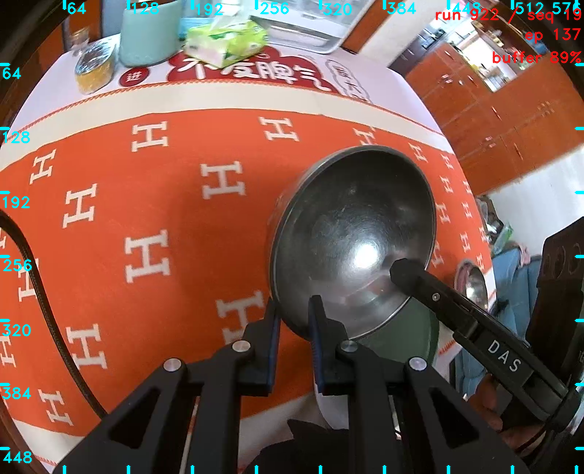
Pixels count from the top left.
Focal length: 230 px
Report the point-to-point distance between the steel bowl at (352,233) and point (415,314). 208 millimeters
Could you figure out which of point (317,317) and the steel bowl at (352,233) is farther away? the steel bowl at (352,233)
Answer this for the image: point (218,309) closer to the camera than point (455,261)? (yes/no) yes
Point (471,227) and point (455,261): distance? 185 millimeters
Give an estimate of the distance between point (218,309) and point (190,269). 47 millimeters
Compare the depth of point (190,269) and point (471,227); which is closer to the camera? point (190,269)
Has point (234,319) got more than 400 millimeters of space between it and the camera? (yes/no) no
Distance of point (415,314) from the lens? 266 millimeters
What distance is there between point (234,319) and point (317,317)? 129 millimeters
